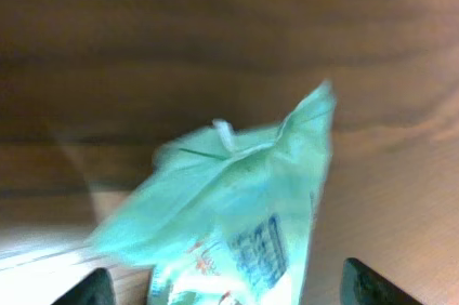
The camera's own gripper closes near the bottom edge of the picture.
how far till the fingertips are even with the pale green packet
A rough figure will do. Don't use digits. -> two centimetres
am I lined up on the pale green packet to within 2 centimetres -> yes
